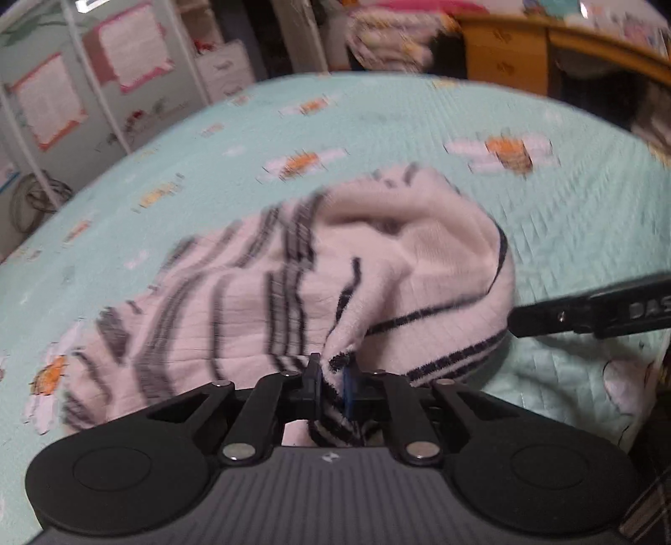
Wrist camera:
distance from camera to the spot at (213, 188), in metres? Somewhere near 0.504 m.
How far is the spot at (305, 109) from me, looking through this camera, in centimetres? Roughly 71.2 cm.
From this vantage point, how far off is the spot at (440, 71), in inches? Its depth is about 43.7 in.
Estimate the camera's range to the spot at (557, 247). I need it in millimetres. Close to 229 mm.
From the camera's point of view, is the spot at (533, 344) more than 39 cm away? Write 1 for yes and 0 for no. 0
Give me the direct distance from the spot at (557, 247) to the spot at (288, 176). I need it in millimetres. Just about 370 mm.
